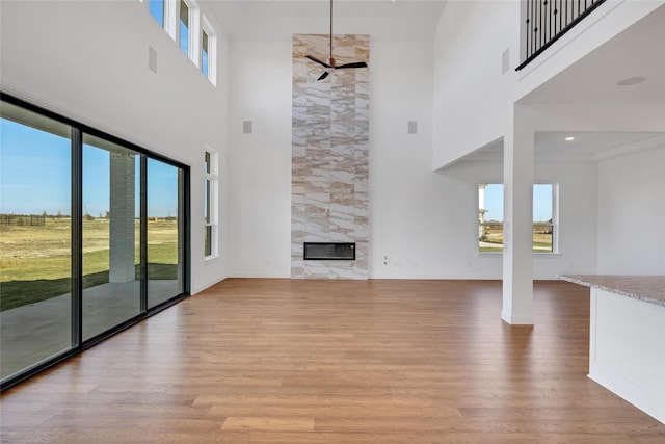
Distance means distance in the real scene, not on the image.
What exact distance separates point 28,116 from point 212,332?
2.72 m

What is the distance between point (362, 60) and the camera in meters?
7.73

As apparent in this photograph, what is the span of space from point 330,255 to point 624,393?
5746 mm

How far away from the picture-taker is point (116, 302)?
3967mm

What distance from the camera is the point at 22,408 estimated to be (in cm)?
228

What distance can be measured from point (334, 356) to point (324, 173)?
5197 millimetres

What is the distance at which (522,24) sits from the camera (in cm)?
404

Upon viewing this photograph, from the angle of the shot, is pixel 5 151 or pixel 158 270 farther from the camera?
pixel 158 270

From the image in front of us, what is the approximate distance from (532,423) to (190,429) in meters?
2.22

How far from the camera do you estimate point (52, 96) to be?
2.81 metres

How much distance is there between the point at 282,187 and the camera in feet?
25.7

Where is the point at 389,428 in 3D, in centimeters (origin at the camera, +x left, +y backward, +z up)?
(-36, -209, -132)

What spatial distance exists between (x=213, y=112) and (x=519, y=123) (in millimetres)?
5579

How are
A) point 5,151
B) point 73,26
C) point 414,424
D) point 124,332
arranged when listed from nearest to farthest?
1. point 414,424
2. point 5,151
3. point 73,26
4. point 124,332

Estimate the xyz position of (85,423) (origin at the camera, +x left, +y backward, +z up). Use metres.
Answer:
(1.61, -2.14, -1.31)

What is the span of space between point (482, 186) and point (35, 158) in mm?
7927

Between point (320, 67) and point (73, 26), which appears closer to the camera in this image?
point (73, 26)

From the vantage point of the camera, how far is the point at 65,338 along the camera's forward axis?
3.15 m

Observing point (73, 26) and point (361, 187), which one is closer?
point (73, 26)

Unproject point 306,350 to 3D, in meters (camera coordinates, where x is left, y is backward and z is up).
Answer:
(0.27, -3.36, -1.32)

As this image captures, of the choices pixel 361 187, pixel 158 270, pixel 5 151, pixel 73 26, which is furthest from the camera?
pixel 361 187

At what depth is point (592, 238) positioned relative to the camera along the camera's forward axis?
24.7ft

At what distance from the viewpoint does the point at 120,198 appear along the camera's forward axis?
12.9 ft
